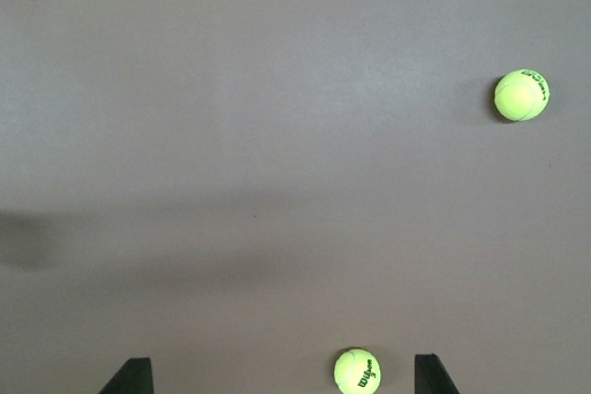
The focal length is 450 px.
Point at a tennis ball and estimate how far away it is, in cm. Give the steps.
Pixel: (522, 91)
Opposite edges: (521, 69), (521, 120)
Span in the image = 120 − 69 = 51 px
Actual span ≈ 6.5 cm
Depth = focal length × actual span / span in the image = 450 × 6.5 / 51 = 57.4 cm
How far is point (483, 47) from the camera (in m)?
0.613
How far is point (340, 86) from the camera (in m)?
0.622
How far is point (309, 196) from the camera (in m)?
0.648
